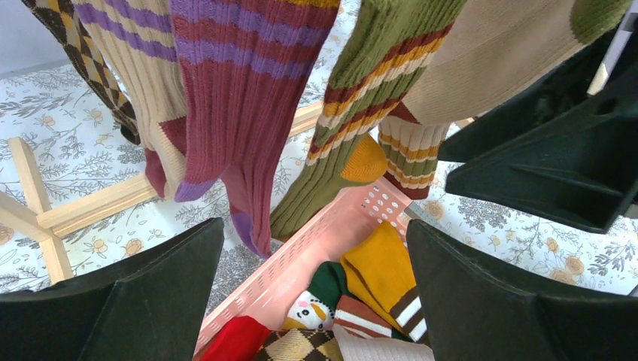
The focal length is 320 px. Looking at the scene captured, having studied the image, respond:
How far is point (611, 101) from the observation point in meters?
0.142

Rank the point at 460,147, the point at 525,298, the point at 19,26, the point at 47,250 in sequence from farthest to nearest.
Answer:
the point at 19,26 > the point at 47,250 > the point at 460,147 > the point at 525,298

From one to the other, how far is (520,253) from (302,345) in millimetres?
345

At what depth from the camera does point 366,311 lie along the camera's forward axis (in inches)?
14.37

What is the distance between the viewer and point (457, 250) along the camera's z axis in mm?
102

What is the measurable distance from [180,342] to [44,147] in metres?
0.450

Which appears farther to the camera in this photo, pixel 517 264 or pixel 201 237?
pixel 517 264

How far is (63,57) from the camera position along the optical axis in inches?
18.98

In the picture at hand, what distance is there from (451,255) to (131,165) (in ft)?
1.425

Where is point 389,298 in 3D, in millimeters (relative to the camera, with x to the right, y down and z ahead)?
(77, 128, 363)

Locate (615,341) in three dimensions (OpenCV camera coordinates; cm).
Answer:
(4.5, 2.4, 4.9)

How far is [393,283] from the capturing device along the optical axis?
1.222ft

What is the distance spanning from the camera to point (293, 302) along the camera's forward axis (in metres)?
0.373

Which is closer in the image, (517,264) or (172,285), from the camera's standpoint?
(172,285)

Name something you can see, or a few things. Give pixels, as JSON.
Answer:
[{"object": "maroon striped sock", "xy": [233, 112]}, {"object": "green striped sock", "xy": [354, 112]}, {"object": "beige sock", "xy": [496, 53]}]

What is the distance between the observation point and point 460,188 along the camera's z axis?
0.186 meters

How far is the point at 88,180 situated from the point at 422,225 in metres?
0.431

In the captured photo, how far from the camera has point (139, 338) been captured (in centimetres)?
8.0
